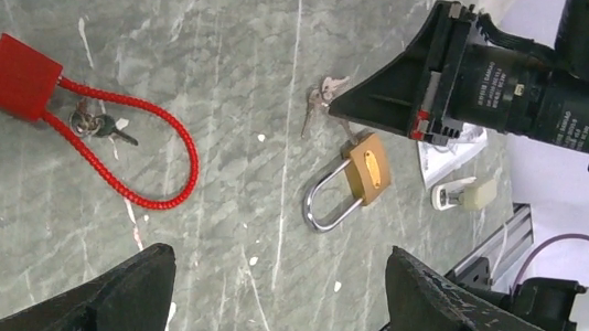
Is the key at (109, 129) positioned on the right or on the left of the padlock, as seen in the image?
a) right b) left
b
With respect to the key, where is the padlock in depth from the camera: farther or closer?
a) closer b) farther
b
